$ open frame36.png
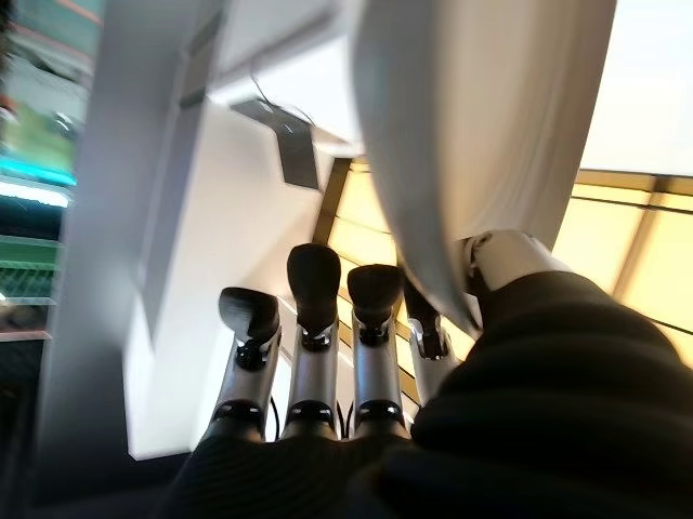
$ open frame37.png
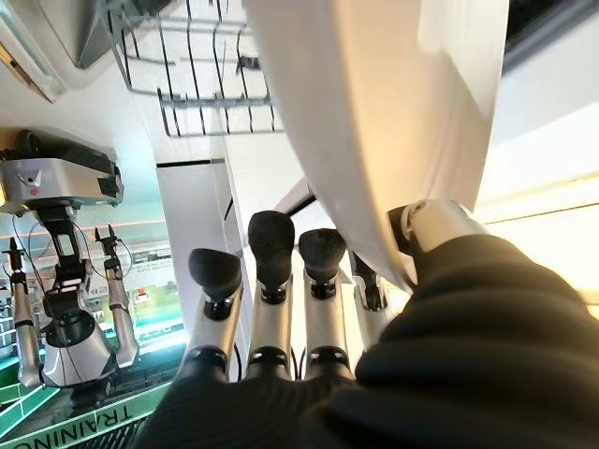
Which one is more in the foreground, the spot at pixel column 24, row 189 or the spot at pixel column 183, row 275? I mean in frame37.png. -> The spot at pixel column 24, row 189.
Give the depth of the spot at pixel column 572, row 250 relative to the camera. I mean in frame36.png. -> 721 millimetres.
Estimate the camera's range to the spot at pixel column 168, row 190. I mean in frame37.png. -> 1683 millimetres.
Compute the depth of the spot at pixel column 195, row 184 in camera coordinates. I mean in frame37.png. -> 1731 millimetres.
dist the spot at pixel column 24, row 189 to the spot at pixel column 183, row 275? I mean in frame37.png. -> 798 millimetres.
